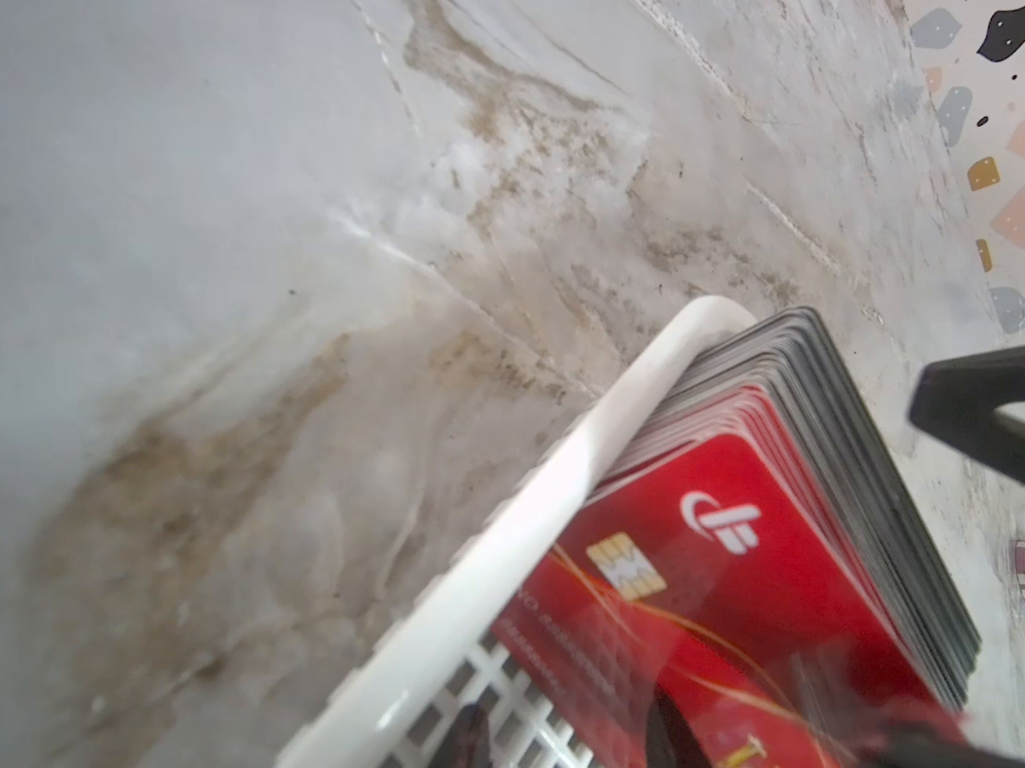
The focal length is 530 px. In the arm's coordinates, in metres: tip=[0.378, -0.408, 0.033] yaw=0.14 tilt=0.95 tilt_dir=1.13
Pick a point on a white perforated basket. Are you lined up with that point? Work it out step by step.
White perforated basket: pixel (518, 513)
Going straight down, the gripper lands at: (534, 719)
Offset right in the image ≈ -0.028 m
Offset up in the image ≈ 0.031 m
Image right, in the arm's axes = (cos(yaw), sin(yaw)) = (cos(0.14), sin(0.14)) = (0.990, 0.140)
Image up, in the arm's axes = (-sin(yaw), cos(yaw)) = (-0.140, 0.990)
Move = offset right * image right + offset up * image up = -0.028 * (0.990, 0.140) + 0.031 * (-0.140, 0.990) = (-0.032, 0.027) m
Target = tip + move = (0.378, -0.408) + (-0.032, 0.027) = (0.346, -0.381) m
Length of the move = sqrt((-0.032)^2 + 0.027^2) = 0.042 m
Lined up (within 0.02 m)? 0.042 >= 0.02, so no
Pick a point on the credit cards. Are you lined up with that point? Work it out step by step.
Credit cards: pixel (735, 560)
Going straight down, the gripper lands at: (534, 719)
Offset right in the image ≈ 0.007 m
Offset up in the image ≈ 0.026 m
Image right, in the arm's axes = (cos(yaw), sin(yaw)) = (cos(0.14), sin(0.14)) = (0.990, 0.140)
Image up, in the arm's axes = (-sin(yaw), cos(yaw)) = (-0.140, 0.990)
Move = offset right * image right + offset up * image up = 0.007 * (0.990, 0.140) + 0.026 * (-0.140, 0.990) = (0.003, 0.027) m
Target = tip + move = (0.378, -0.408) + (0.003, 0.027) = (0.381, -0.381) m
Length of the move = sqrt(0.003^2 + 0.027^2) = 0.027 m
Lined up (within 0.02 m)? 0.027 >= 0.02, so no
